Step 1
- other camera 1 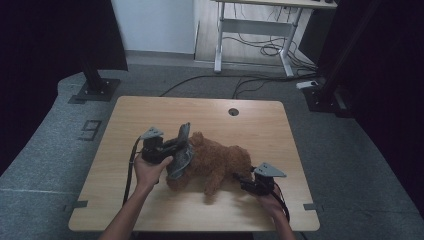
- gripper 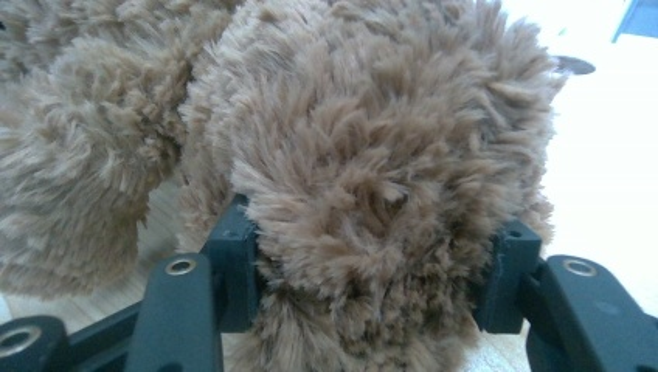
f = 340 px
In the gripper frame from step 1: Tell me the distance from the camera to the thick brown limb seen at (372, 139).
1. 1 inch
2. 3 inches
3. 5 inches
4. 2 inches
2
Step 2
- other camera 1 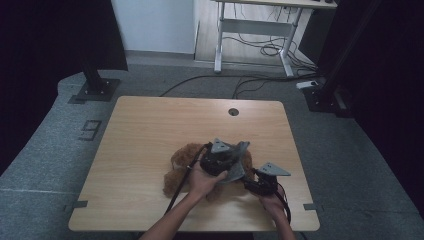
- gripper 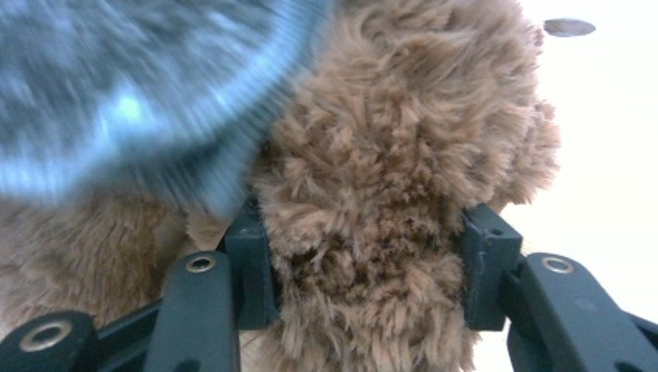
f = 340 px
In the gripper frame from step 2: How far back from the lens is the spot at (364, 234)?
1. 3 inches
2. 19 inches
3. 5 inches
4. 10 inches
1
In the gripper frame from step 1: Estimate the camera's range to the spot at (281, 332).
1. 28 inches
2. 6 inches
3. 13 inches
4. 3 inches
4
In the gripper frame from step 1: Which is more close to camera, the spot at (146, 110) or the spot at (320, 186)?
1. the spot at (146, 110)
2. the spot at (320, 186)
2
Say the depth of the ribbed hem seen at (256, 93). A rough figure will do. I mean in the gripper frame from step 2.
3 inches
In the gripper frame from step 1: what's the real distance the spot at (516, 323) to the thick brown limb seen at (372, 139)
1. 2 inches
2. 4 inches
1
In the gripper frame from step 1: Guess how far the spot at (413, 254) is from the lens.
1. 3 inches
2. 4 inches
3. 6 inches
1
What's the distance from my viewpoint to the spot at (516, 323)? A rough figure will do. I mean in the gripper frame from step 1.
3 inches
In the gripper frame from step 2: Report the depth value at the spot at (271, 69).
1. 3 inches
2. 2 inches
1
